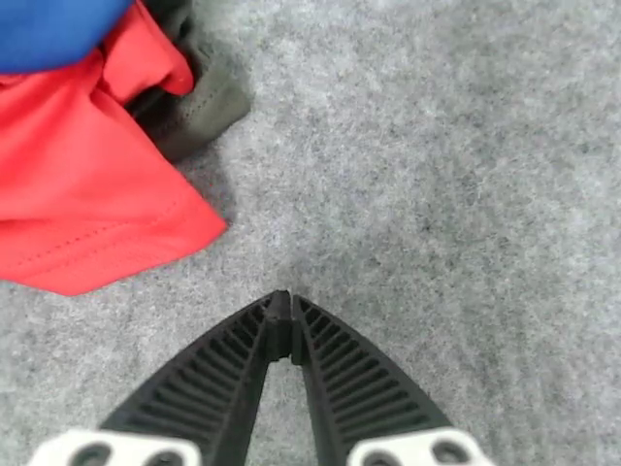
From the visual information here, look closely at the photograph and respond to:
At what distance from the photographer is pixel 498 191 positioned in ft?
0.454

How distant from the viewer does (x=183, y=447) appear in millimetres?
68

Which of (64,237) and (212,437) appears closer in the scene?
(212,437)

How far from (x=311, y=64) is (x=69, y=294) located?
105 mm

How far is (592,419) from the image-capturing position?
130 millimetres

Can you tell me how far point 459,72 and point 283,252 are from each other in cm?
8.2

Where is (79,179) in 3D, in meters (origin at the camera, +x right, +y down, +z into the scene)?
(-0.061, -0.014, 0.111)

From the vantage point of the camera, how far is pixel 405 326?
0.444ft

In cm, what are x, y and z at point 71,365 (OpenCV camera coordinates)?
(-7.8, 4.1, 13.8)

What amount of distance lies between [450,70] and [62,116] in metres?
0.114

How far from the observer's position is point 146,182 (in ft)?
0.387

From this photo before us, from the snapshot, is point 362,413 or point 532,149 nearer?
point 362,413

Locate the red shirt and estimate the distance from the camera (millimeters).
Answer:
[87, 194], 114 millimeters

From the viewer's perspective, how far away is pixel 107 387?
137 mm

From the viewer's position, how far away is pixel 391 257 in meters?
0.138

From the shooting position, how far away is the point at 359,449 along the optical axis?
0.070m

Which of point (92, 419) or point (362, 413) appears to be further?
point (92, 419)

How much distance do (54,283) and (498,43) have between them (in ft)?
0.518
